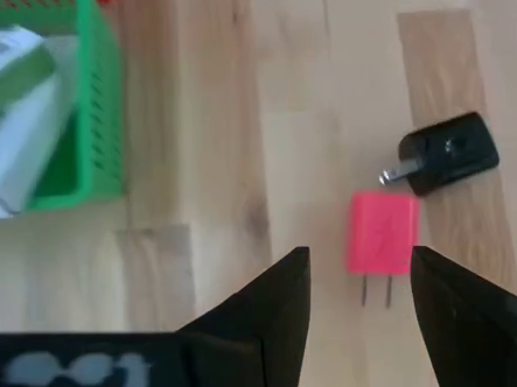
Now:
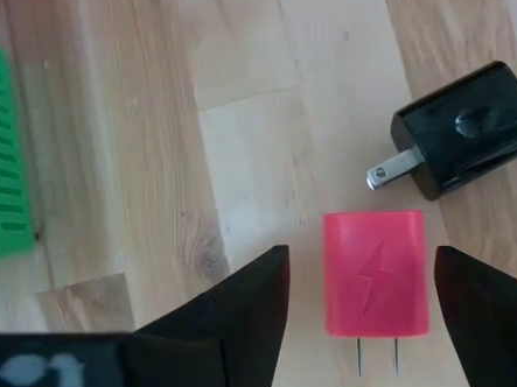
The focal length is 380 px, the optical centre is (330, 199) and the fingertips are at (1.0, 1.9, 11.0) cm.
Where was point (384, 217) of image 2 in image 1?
[393, 200]
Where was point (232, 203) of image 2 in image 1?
[279, 180]
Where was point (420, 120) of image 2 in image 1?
[422, 141]
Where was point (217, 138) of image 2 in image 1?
[273, 134]
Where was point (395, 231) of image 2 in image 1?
[400, 211]
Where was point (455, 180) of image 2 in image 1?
[441, 182]
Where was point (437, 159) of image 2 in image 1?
[431, 167]
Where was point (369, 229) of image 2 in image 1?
[382, 206]
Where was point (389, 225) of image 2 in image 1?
[396, 206]
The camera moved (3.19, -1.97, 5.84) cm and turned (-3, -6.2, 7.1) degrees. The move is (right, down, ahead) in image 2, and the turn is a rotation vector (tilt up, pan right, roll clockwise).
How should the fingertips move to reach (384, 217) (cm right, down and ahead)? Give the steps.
In image 1: (393, 200)
Lens distortion: small
Without the rotation = (393, 200) rotated by (3, 6.2, -7.1) degrees = (435, 169)
Disparity in x = 435 - 384 = 51 px
Pixels from centre = 435 - 330 = 105 px
Depth = (focal length · move right - pixels from centre · move ahead) / disparity = (380 · 3.19 - 105 · 5.84) / 51 = (1212.2 - 613.2) / 51 = 599 / 51 = 11.7 cm
Right of the camera = (x - centre x) · depth / focal length = (384 - 330) · 11.7 / 380 = 1.7 cm
Down from the camera = (y - centre y) · depth / focal length = (217 - 199) · 11.7 / 380 = 0.6 cm
From the fingertips = (right, down, depth) - fingertips = (1.7, 0.6, 11.7) - (1.0, 1.9, 11.0) = (0.7, -1.3, 0.7) cm
Between the fingers? maybe
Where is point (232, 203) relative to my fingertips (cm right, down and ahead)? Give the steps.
In image 1: (279, 180)
Lens distortion: small
Without the rotation = (279, 180) rotated by (3, 6.2, -7.1) degrees = (317, 164)
Disparity in x = 317 - 232 = 85 px
Pixels from centre = 317 - 330 = -13 px
Depth = (focal length · move right - pixels from centre · move ahead) / disparity = (380 · 3.19 - (-13) · 5.84) / 85 = (1212.2 - (-75.92)) / 85 = 1288.12 / 85 = 15.2 cm
Right of the camera = (x - centre x) · depth / focal length = (232 - 330) · 15.2 / 380 = -3.9 cm
Down from the camera = (y - centre y) · depth / focal length = (203 - 199) · 15.2 / 380 = 0.2 cm
From the fingertips = (right, down, depth) - fingertips = (-3.9, 0.2, 15.2) - (1.0, 1.9, 11.0) = (-4.9, -1.7, 4.2) cm
Between the fingers? no
